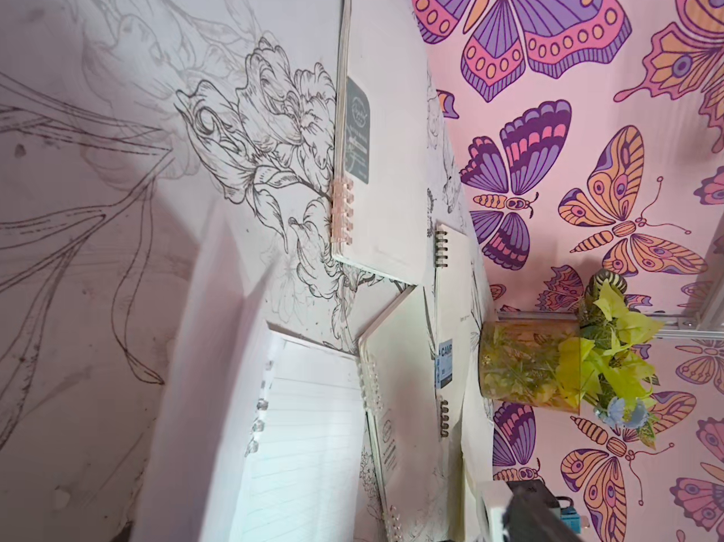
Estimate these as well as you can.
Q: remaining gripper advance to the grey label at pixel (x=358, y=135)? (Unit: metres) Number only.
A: 0.246
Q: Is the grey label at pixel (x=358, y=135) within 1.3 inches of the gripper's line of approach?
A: No
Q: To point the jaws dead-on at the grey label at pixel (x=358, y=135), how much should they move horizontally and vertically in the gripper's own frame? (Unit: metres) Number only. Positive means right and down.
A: 0.006, -0.061
